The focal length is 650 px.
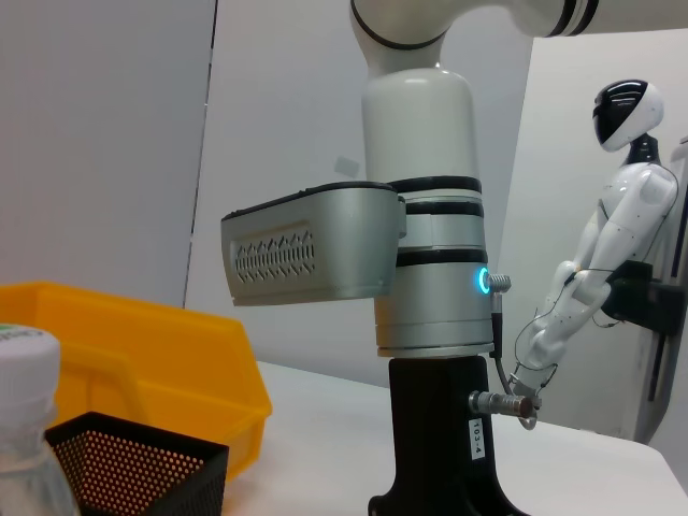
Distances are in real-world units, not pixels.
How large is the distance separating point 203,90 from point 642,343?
1.772m

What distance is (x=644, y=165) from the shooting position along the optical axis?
183.2 centimetres

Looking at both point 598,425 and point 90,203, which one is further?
point 598,425

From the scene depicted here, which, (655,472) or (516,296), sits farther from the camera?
(516,296)

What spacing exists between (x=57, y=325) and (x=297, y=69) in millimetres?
460

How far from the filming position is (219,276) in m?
0.865

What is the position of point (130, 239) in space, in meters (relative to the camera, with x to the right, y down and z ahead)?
(-0.232, -0.025, 0.741)

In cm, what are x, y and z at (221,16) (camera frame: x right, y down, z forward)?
(-14.7, -31.4, 84.6)

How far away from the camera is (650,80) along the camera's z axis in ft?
7.714

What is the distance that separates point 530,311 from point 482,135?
6.051 feet

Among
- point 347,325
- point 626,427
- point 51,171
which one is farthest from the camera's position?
point 626,427

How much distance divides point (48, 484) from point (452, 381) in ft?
0.687

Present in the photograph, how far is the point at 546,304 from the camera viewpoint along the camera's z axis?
2.044m

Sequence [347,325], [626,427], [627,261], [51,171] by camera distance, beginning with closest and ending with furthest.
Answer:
[51,171] < [347,325] < [627,261] < [626,427]

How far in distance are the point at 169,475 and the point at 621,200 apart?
1.733 meters

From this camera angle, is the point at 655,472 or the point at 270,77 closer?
the point at 655,472

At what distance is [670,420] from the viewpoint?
1924mm

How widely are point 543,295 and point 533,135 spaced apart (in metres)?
0.601

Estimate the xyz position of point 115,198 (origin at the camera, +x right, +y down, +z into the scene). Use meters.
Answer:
(-0.236, -0.067, 0.702)

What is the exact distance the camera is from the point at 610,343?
2477 millimetres

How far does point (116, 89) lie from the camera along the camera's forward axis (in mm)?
677

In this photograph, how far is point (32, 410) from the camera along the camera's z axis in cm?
17.3

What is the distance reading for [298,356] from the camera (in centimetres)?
85.1
